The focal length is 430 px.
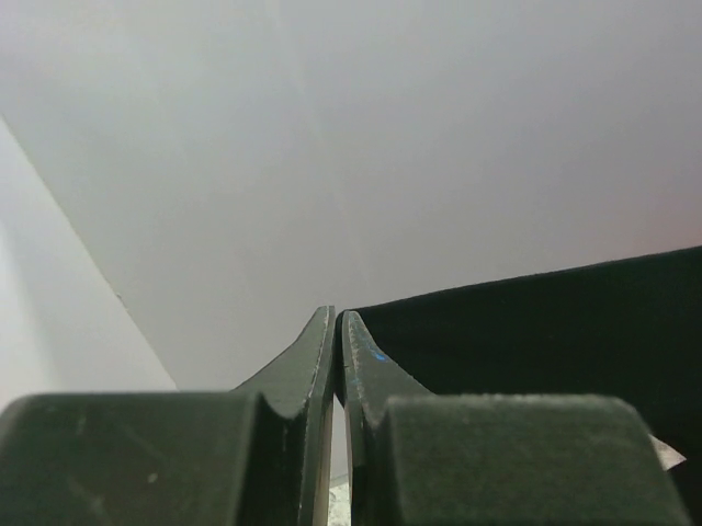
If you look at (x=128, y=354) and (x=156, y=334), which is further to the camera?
(x=156, y=334)

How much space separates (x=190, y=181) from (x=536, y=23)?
21.05 inches

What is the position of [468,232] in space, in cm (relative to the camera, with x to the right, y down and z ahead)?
(20.6, -5.6, 70.1)

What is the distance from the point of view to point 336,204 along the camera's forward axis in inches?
25.87

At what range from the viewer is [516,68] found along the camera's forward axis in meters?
0.612

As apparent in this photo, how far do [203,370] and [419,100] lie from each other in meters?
0.559

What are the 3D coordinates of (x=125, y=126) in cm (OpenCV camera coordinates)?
(-29.1, -18.9, 57.2)

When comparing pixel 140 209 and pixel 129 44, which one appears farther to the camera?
pixel 140 209

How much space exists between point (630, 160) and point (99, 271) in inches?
33.45

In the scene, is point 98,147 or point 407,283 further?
point 407,283

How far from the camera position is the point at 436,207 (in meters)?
0.679

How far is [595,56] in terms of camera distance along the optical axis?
616mm

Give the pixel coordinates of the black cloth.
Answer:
[548,330]

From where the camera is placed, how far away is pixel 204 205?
24.72 inches

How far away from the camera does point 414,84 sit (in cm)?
60.7

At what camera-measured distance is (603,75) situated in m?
0.627

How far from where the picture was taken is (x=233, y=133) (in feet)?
1.959

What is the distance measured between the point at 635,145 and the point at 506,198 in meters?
0.219
